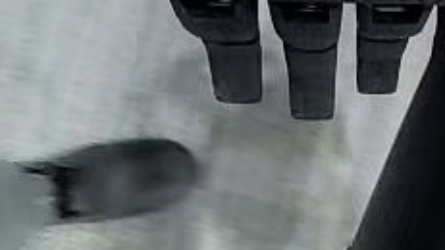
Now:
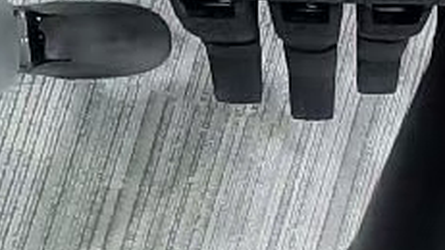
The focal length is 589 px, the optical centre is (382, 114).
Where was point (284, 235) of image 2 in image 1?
out of view
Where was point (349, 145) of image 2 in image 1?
out of view
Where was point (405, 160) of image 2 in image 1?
on the gripper
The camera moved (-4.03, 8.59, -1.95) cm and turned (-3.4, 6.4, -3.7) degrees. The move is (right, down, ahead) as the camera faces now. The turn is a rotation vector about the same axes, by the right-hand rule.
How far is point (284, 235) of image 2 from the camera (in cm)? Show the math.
Match in image 1: out of view, so can't triangulate
Depth ≈ 65.0 cm
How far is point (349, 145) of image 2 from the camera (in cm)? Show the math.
Match in image 1: out of view, so can't triangulate
Depth ≈ 67.7 cm
